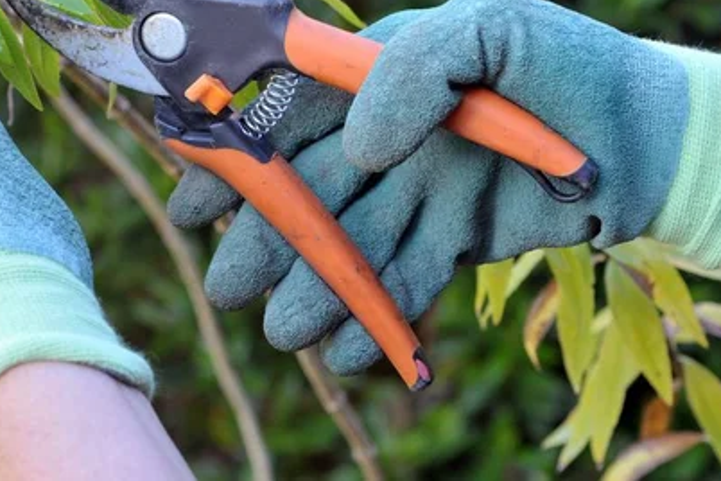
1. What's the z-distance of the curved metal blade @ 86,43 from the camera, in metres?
0.730 metres
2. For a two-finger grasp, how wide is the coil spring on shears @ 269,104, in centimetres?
1.1 centimetres
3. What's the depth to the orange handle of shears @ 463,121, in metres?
0.688 metres
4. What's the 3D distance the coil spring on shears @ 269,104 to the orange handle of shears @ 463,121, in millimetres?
78 millimetres
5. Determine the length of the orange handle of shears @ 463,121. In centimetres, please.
11.2 centimetres
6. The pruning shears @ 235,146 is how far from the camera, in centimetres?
71.8 centimetres
